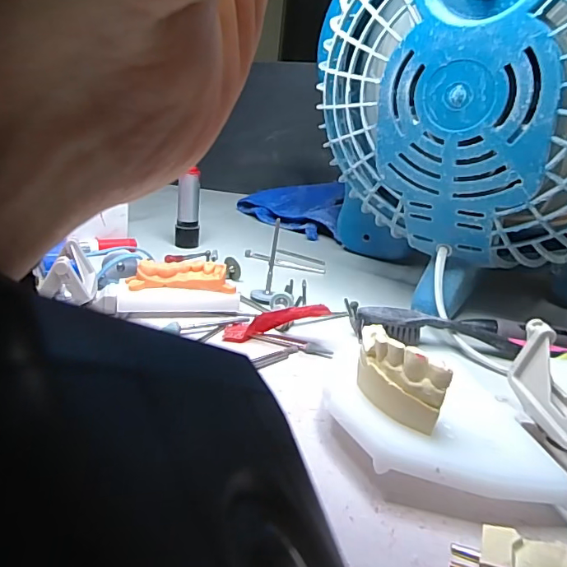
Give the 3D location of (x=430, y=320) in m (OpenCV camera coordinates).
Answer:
(0.070, 0.017, 0.236)

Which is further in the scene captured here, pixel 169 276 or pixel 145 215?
pixel 145 215

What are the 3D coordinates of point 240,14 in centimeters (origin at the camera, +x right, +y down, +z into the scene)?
(-0.7, -4.3, 7.1)

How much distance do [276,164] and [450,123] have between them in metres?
0.386

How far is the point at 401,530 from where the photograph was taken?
0.135 m

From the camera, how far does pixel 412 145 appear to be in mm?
234

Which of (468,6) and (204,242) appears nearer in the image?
(468,6)

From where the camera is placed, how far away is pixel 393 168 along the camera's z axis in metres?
0.246

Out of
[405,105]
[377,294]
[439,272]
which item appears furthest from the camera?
[377,294]

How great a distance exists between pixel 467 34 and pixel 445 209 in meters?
0.079

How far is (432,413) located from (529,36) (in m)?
0.154

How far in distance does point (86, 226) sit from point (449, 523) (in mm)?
277

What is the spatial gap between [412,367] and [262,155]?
0.481 metres

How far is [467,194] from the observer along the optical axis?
23.2cm

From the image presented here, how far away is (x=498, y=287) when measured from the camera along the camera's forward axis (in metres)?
0.345

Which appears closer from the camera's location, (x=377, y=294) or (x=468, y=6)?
(x=468, y=6)

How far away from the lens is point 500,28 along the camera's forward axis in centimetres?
19.5

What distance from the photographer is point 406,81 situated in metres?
0.223

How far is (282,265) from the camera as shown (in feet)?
1.099

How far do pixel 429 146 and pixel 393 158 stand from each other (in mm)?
19

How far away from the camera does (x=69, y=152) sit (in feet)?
0.153

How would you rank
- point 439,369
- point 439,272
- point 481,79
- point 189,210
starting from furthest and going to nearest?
point 189,210
point 439,272
point 481,79
point 439,369

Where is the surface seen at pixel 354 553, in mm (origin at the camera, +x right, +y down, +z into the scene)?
(17, 67, 125)
